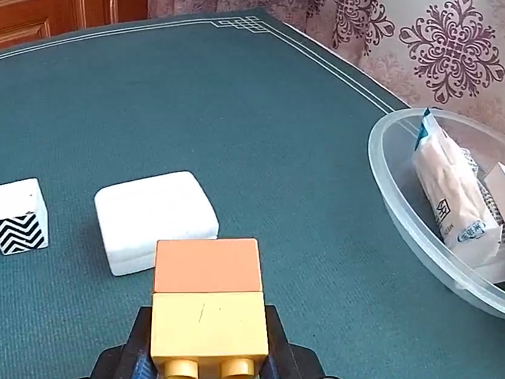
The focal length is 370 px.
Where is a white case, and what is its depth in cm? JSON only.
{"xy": [157, 218], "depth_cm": 19.1}
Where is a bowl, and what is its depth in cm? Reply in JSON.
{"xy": [396, 212], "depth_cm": 20.0}
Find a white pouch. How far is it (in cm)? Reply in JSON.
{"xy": [450, 200], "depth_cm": 21.3}
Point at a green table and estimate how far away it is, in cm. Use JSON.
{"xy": [148, 109], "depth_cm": 31.7}
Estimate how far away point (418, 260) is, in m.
0.22
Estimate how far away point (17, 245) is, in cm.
19.8
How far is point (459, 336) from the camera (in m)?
0.18
